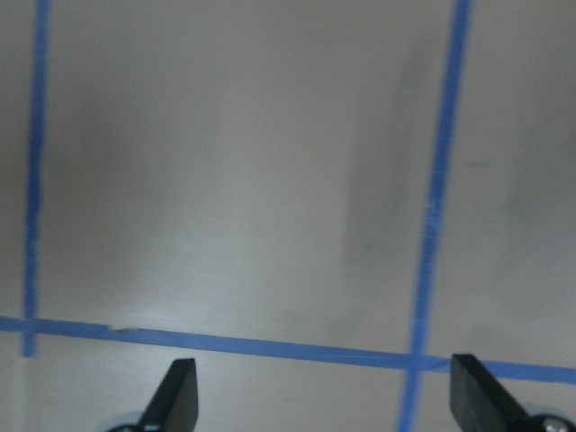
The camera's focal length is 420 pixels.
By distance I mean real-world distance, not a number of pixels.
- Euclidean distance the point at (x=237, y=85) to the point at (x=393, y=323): 16.9 cm
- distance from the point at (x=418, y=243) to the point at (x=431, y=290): 2.9 cm
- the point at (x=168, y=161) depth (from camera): 25.3 cm
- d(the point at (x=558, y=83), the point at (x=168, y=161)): 22.8 cm
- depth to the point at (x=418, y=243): 24.7 cm
